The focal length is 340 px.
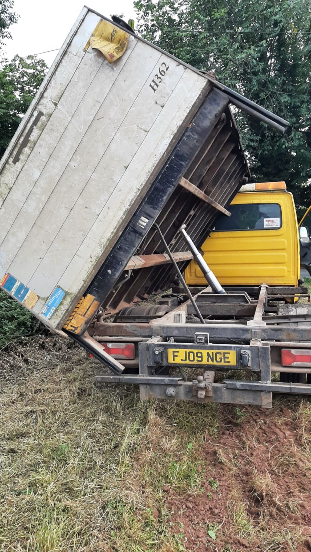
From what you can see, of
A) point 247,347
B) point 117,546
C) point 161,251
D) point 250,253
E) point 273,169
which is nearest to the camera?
point 117,546

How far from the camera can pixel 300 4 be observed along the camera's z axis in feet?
30.3

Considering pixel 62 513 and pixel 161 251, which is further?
pixel 161 251

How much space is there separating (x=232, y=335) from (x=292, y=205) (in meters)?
2.96

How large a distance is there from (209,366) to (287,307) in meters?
1.95

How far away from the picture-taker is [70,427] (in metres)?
3.17

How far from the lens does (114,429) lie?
309 centimetres

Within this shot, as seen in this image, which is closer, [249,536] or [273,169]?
[249,536]

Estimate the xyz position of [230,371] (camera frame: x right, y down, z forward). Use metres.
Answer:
(0.91, 1.16, 4.16)

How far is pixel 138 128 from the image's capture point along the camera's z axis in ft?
8.73

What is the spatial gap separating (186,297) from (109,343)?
221 cm

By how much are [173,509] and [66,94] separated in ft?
10.5

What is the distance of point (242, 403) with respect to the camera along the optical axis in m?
2.66

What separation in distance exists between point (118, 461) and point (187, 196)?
8.98ft

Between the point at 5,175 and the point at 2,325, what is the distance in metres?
3.18

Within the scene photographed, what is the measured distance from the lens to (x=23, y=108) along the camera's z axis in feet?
34.6

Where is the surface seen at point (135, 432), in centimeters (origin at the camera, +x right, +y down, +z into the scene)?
(-17, 139, 301)

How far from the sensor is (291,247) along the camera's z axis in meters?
4.96

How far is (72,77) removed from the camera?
8.99ft

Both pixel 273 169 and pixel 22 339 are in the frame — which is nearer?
pixel 22 339

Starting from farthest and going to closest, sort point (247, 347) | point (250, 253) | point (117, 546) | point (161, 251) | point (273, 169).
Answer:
1. point (273, 169)
2. point (250, 253)
3. point (161, 251)
4. point (247, 347)
5. point (117, 546)

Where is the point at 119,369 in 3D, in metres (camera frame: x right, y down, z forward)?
(-0.31, 0.80, 2.90)

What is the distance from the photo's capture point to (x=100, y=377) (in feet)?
9.91
